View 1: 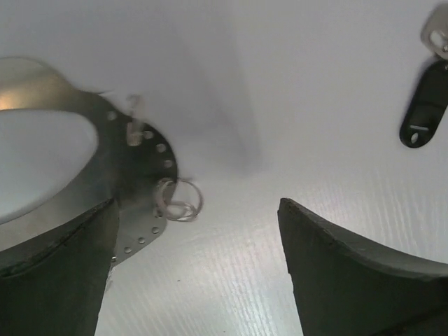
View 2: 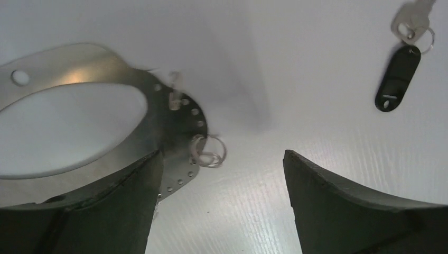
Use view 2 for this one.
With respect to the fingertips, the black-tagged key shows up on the right side of the frame.
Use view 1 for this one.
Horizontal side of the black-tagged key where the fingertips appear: left
